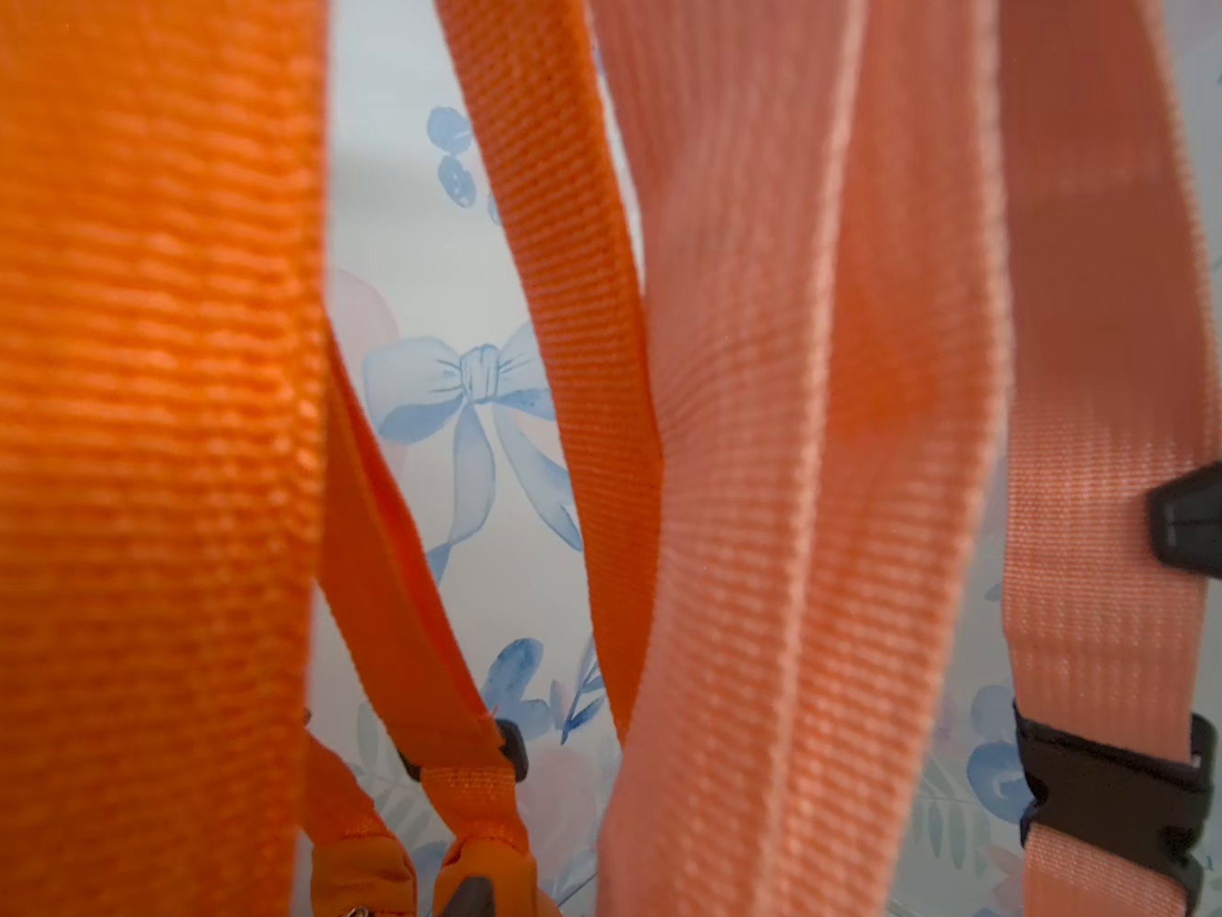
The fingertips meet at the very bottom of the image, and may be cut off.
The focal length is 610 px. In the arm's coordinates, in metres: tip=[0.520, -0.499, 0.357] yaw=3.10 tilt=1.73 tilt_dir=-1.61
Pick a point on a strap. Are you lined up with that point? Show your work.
Strap: pixel (1113, 363)
Going straight down, the gripper lands at: (618, 896)
Error right in the image ≈ 0.108 m
Error up in the image ≈ 0.063 m
Image right, in the arm's axes = (cos(yaw), sin(yaw)) = (cos(3.10), sin(3.10)) = (-0.999, 0.042)
Image up, in the arm's axes = (-sin(yaw), cos(yaw)) = (-0.042, -0.999)
Move = error right · image right + error up · image up = 0.108 · (-0.999, 0.042) + 0.063 · (-0.042, -0.999) = (-0.111, -0.058) m
Goal = tip + move = (0.520, -0.499) + (-0.111, -0.058) = (0.409, -0.557) m
Length of the move = √((-0.111)² + (-0.058)²) = 0.125 m
Lined up (within 0.02 m)? 0.125 ≥ 0.02, so no
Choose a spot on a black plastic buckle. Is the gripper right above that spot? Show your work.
Black plastic buckle: pixel (1125, 800)
Going straight down, the gripper lands at: (618, 896)
Error right in the image ≈ 0.136 m
Error up in the image ≈ 0.061 m
Image right, in the arm's axes = (cos(yaw), sin(yaw)) = (cos(3.10), sin(3.10)) = (-0.999, 0.042)
Image up, in the arm's axes = (-sin(yaw), cos(yaw)) = (-0.042, -0.999)
Move = error right · image right + error up · image up = 0.136 · (-0.999, 0.042) + 0.061 · (-0.042, -0.999) = (-0.138, -0.055) m
Goal = tip + move = (0.520, -0.499) + (-0.138, -0.055) = (0.382, -0.554) m
Length of the move = √((-0.138)² + (-0.055)²) = 0.149 m
Lined up (within 0.02 m)? 0.149 ≥ 0.02, so no
